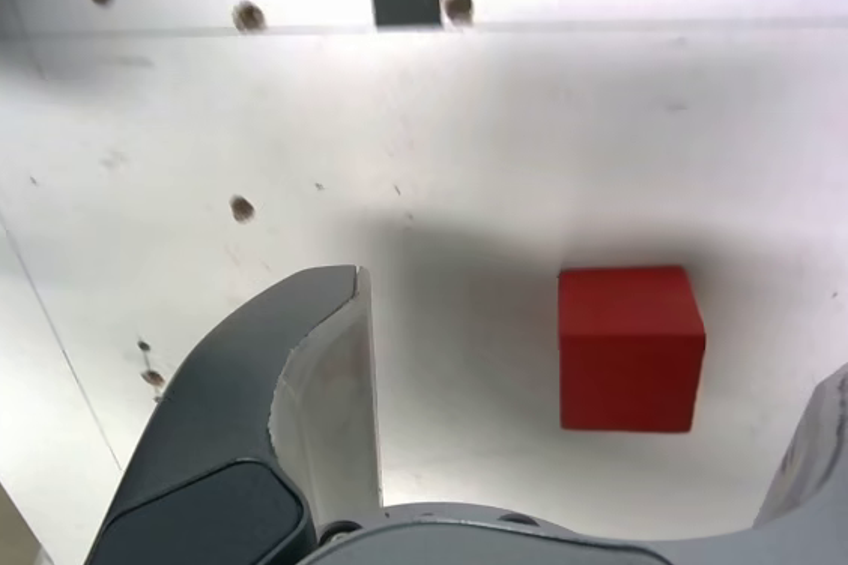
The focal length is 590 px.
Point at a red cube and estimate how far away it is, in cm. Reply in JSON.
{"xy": [629, 322], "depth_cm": 17.2}
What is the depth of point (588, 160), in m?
0.182
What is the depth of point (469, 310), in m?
0.225
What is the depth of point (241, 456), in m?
0.075
